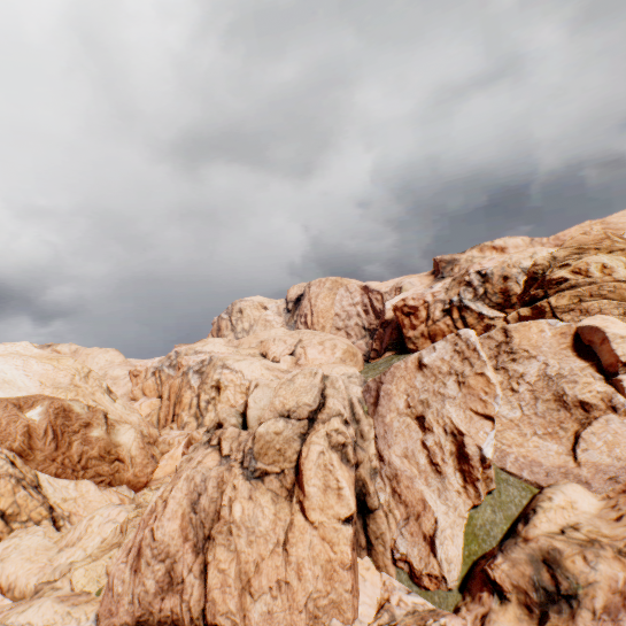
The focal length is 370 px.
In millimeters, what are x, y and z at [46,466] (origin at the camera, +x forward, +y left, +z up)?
(32883, 24270, -14047)

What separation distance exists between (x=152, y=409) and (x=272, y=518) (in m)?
67.3

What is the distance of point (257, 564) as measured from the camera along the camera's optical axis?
1290cm

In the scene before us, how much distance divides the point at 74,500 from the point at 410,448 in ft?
111

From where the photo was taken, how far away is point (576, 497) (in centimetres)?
1152

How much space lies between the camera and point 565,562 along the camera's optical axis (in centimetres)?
967

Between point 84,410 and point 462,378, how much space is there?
39253mm

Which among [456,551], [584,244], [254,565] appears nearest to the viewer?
[456,551]

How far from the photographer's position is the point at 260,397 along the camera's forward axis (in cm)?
1888

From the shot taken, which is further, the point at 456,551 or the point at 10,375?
the point at 10,375

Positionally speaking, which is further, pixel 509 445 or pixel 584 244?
pixel 584 244

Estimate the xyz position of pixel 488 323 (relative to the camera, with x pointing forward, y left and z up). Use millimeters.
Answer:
(20210, -9471, -589)

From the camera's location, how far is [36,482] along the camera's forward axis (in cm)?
3085

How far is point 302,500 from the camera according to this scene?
13.4 m

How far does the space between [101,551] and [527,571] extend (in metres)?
21.8

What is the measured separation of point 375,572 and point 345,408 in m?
5.70

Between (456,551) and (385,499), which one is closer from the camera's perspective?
(456,551)

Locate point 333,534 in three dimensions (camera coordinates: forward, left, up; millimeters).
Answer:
(12165, -653, -7270)

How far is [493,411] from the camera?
13015mm

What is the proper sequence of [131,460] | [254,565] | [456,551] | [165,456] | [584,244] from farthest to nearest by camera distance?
[165,456] → [131,460] → [584,244] → [254,565] → [456,551]

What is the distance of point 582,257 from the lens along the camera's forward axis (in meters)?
17.3

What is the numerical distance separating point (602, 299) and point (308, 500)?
1516 centimetres

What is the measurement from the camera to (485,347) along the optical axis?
1698cm
